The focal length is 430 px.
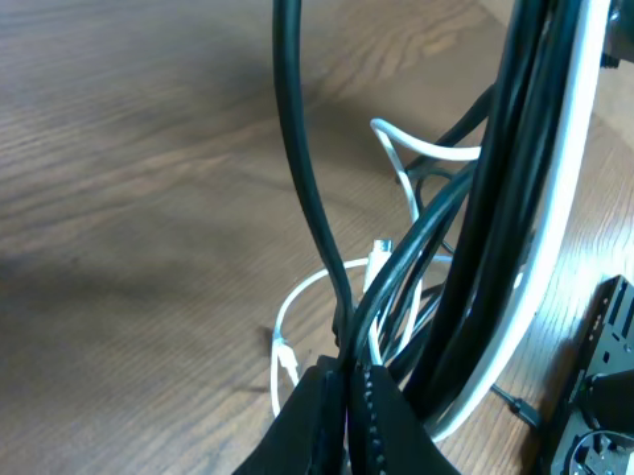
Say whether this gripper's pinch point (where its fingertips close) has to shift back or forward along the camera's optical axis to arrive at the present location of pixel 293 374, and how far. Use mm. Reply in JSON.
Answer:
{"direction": "forward", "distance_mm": 233}

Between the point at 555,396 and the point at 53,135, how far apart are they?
1.664 feet

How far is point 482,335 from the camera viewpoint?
0.082 meters

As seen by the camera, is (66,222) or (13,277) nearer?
(13,277)

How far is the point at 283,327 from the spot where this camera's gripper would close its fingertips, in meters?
0.252

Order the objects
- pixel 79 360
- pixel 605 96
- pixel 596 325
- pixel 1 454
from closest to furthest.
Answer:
pixel 1 454 < pixel 79 360 < pixel 596 325 < pixel 605 96

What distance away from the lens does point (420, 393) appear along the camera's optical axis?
92mm

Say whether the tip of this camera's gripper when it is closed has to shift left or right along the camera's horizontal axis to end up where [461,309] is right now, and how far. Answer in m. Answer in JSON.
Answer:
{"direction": "right", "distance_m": 0.023}

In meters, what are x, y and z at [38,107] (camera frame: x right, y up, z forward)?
(-0.222, 0.104, 0.360)

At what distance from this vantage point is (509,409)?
1.250ft

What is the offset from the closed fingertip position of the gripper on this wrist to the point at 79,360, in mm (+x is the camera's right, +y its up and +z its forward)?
(-157, -45, 190)

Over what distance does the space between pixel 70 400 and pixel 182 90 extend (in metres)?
0.284

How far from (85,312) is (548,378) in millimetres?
418

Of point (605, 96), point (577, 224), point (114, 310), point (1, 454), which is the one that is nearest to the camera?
point (1, 454)

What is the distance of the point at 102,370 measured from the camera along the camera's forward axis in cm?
28.6

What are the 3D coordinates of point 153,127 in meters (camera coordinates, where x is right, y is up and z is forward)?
(-0.143, 0.097, 0.389)

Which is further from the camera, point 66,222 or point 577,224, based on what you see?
point 577,224

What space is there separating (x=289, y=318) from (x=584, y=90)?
0.302 m

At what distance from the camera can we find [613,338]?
43.8cm

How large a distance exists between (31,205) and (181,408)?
0.593 ft

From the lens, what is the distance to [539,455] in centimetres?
36.2

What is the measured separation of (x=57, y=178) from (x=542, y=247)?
355mm

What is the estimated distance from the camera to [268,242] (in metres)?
0.375

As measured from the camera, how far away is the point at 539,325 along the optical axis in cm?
44.5

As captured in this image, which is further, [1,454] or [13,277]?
[13,277]

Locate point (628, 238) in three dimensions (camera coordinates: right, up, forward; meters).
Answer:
(0.456, -0.001, 0.592)

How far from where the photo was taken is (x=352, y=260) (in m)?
0.396
